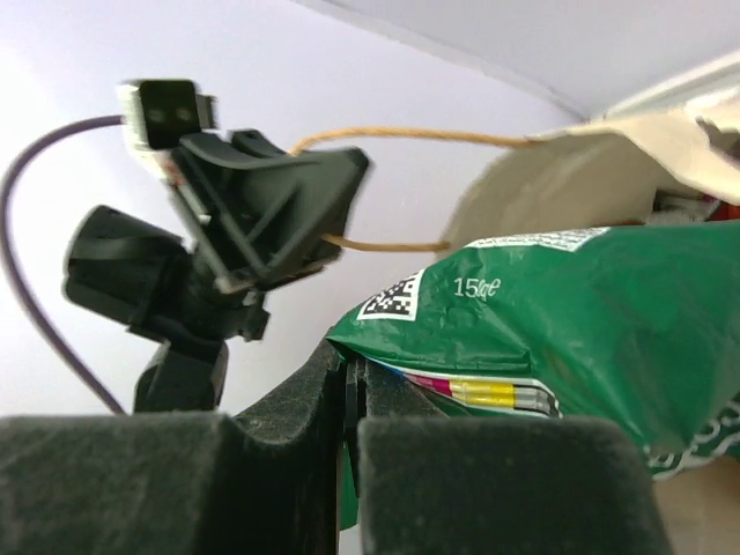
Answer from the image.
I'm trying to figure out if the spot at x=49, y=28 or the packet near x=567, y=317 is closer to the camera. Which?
packet near x=567, y=317
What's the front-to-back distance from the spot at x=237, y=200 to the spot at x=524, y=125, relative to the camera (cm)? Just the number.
50.5
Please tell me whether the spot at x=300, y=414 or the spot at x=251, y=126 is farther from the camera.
spot at x=251, y=126
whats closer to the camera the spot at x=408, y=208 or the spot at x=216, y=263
spot at x=216, y=263
